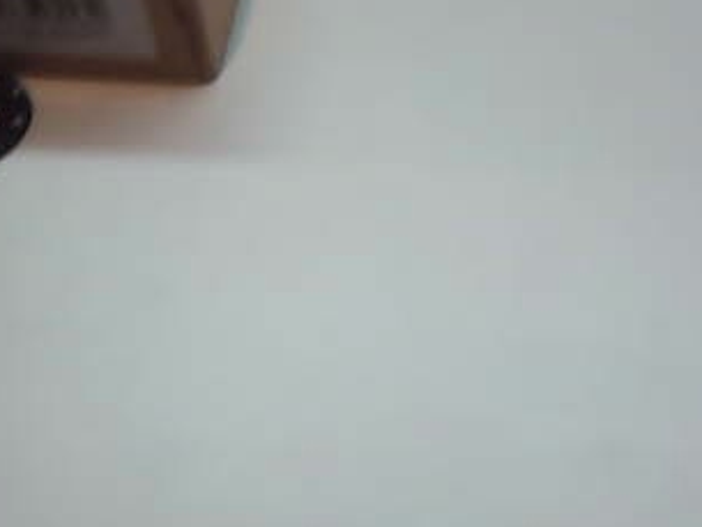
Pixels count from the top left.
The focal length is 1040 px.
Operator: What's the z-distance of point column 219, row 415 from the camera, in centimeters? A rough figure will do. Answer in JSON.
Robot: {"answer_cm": 25}
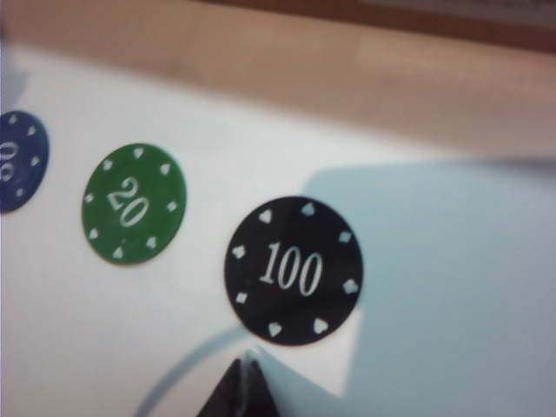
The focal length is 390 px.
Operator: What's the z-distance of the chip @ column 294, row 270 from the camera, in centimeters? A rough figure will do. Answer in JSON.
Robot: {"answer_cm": 11}
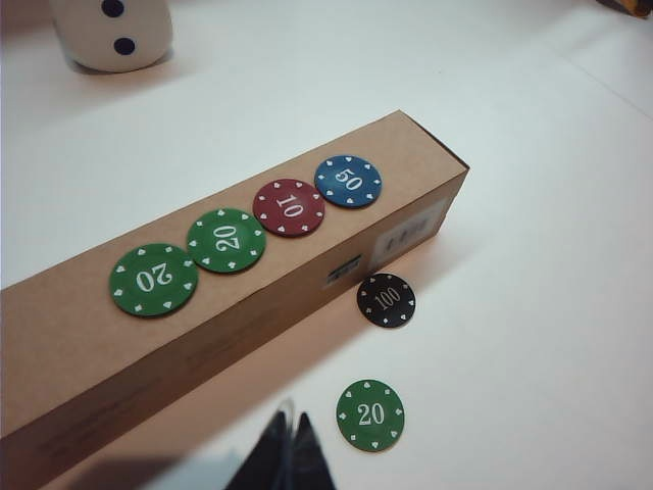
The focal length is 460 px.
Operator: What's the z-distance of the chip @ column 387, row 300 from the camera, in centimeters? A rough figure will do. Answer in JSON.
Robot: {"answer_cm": 30}
